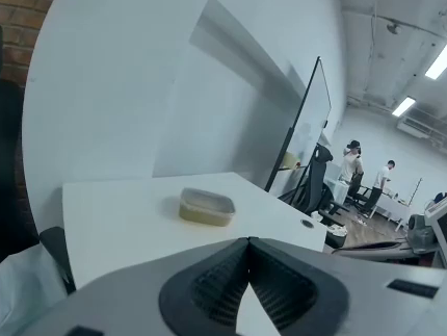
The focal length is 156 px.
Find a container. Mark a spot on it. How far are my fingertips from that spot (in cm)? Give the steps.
Where the fingertips would meet: pixel (254, 235), depth ≈ 11.0 cm
Container: pixel (207, 206), depth ≈ 41.6 cm
Ahead = object depth - fingertip depth = 41.6 - 11.0 = 30.6 cm
Right of the fingertips ≈ -10.8 cm
Down from the fingertips ≈ 6.5 cm
Straight-line distance = sqrt(ahead^2 + right^2 + down^2) = sqrt(30.6^2 + (-10.8)^2 + 6.5^2) = 33.1 cm
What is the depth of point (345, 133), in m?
4.53
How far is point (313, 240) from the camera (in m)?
0.51
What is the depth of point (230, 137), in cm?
107.0
